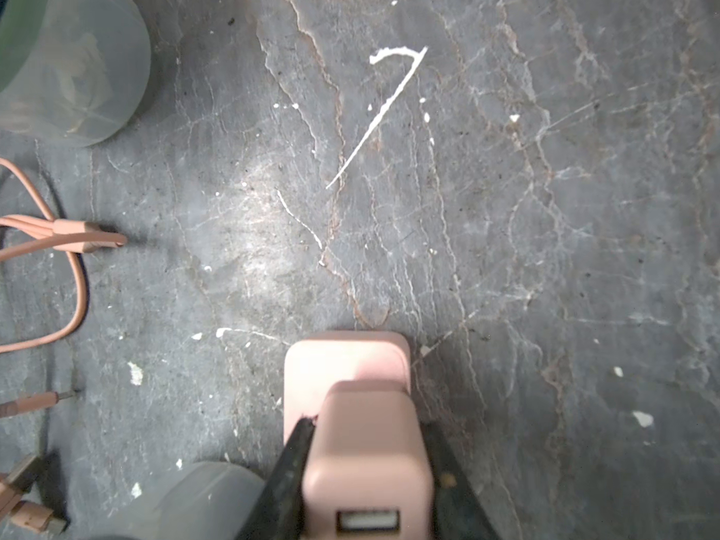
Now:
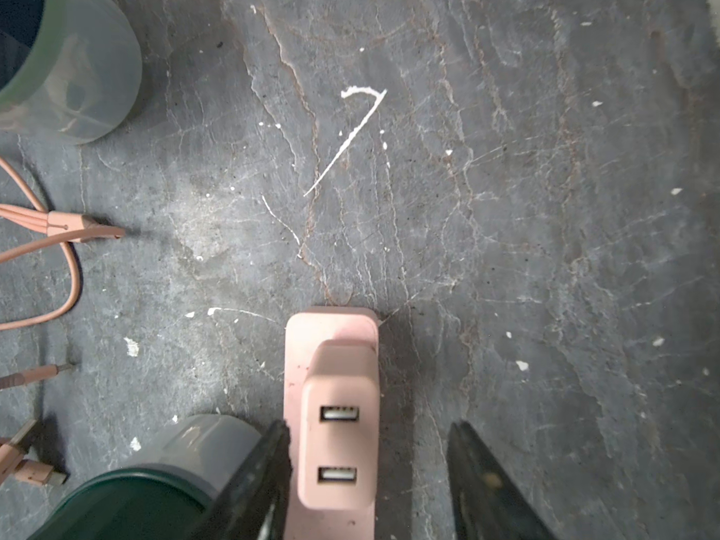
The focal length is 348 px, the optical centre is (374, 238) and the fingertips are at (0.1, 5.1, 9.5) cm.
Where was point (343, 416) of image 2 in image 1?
[374, 524]
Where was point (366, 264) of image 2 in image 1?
[406, 271]
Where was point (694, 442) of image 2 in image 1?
out of view
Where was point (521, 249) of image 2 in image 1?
[631, 245]
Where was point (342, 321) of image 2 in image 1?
[362, 352]
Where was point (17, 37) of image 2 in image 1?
out of view
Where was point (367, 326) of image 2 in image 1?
[396, 359]
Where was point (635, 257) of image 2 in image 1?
out of view
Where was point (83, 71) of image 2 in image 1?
[93, 65]
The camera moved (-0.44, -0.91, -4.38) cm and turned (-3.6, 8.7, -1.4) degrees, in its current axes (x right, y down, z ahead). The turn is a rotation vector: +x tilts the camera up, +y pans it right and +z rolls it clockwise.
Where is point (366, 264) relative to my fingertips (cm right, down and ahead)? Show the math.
Same point in image 1: (406, 271)
Lens distortion: small
Without the rotation = (406, 271) rotated by (3.6, -8.7, 1.4) degrees = (352, 249)
Parallax in y = 249 - 264 = -15 px
Pixels from centre = 249 - 238 = 11 px
Depth = (focal length * move down - pixels from centre * move ahead) / parallax = (348 * (-0.91) - 11 * (-4.38)) / (-15) = (-316.68 - (-48.18)) / (-15) = -268.5 / (-15) = 17.9 cm
Right of the camera = (x - centre x) * depth / focal length = (366 - 374) * 17.9 / 348 = -0.4 cm
Down from the camera = (y - centre y) * depth / focal length = (264 - 238) * 17.9 / 348 = 1.3 cm
Offset = (right, down, depth) - fingertips = (-0.4, 1.3, 17.9) - (0.1, 5.1, 9.5) = (-0.5, -3.8, 8.4) cm
Would closing now pinch that exact spot? no
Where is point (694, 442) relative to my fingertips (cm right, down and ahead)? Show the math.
Same point in image 1: out of view, so can't triangulate
Depth by eye: about 17.7 cm
Right of the camera: about 16.4 cm
Down from the camera: about 9.7 cm
Offset = (right, down, depth) - fingertips = (16.4, 9.7, 17.7) - (0.1, 5.1, 9.5) = (16.3, 4.6, 8.2) cm
Would closing now pinch that exact spot? no
